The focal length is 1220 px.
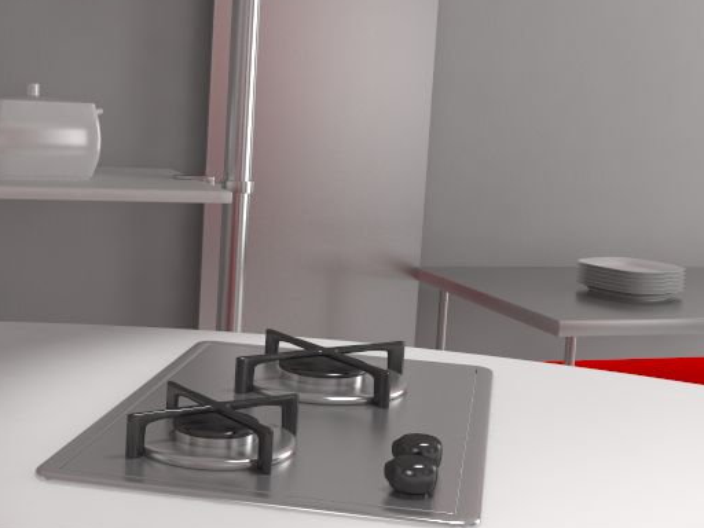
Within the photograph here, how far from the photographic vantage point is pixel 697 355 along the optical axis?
373 cm

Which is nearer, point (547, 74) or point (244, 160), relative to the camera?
point (244, 160)

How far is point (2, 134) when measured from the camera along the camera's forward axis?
241 centimetres

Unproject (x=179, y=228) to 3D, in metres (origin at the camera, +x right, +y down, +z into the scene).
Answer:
(-0.43, -0.09, 3.05)

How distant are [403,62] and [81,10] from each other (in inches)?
32.5

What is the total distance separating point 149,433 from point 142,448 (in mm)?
32

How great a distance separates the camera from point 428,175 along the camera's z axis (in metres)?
3.29

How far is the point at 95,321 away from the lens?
9.86ft

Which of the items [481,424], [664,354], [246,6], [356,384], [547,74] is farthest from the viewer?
[664,354]

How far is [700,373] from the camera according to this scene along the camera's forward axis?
4.12 m

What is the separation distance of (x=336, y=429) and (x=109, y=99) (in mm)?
2114

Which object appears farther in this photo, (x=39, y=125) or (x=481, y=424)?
(x=39, y=125)

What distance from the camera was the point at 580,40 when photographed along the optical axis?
340 cm

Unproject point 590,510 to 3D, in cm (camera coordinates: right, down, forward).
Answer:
(16, 17, 84)

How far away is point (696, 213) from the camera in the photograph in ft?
12.0

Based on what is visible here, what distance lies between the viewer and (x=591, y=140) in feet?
11.4

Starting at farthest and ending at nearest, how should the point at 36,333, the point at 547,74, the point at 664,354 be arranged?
1. the point at 664,354
2. the point at 547,74
3. the point at 36,333

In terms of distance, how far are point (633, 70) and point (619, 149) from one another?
0.22m

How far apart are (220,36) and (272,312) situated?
0.71 m

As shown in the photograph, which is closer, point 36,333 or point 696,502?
point 696,502

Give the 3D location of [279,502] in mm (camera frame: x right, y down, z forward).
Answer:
(-47, 155, 795)

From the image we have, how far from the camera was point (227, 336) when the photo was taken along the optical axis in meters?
1.31

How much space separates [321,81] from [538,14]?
688 mm
